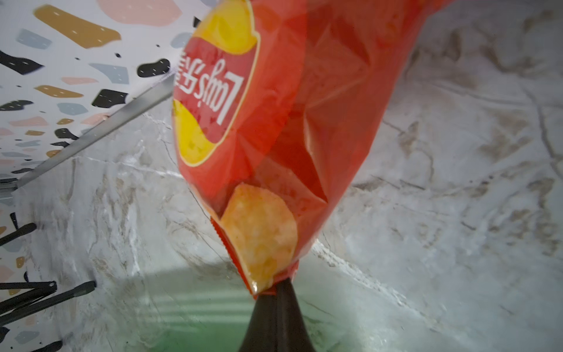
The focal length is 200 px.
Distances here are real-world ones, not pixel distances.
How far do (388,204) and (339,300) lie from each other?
0.299 ft

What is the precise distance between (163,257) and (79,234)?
0.232m

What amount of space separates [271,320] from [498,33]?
0.196 m

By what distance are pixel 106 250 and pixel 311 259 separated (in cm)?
35.3

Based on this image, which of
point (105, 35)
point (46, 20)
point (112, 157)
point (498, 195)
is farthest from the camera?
point (112, 157)

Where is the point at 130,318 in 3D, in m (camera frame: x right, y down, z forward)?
(-0.234, 0.213, 0.314)

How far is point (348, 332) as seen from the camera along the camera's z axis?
0.174 m

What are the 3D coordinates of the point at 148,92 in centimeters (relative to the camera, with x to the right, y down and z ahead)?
(-18.2, -10.8, 27.7)

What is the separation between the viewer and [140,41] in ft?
0.693

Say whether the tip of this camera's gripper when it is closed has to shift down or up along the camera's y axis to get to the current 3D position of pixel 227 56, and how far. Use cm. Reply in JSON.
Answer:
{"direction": "up", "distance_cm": 9.8}

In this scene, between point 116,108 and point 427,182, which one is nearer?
point 427,182

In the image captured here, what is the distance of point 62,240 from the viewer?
0.395 meters

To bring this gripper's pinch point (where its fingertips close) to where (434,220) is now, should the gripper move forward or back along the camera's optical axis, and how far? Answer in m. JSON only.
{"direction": "forward", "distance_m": 0.047}

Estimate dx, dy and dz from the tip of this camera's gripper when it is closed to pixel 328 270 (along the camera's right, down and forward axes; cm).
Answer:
(4.5, 2.9, 8.2)

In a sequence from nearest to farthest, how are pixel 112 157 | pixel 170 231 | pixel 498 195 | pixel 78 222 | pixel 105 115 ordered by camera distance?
pixel 498 195, pixel 170 231, pixel 112 157, pixel 105 115, pixel 78 222

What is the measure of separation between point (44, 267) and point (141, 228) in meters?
0.387

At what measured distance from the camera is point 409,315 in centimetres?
15.3

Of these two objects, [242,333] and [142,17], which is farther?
[242,333]

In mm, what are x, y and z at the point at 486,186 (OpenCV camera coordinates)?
(137, 7, 129)

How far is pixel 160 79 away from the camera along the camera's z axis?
0.886ft

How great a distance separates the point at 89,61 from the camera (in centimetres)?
21.9

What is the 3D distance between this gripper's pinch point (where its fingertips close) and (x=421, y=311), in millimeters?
130

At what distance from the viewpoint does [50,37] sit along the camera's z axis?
0.184 metres

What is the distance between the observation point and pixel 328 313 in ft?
0.590

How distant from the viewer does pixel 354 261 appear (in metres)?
0.167

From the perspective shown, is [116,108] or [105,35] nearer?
[105,35]

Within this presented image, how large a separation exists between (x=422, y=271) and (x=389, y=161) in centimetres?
8.0
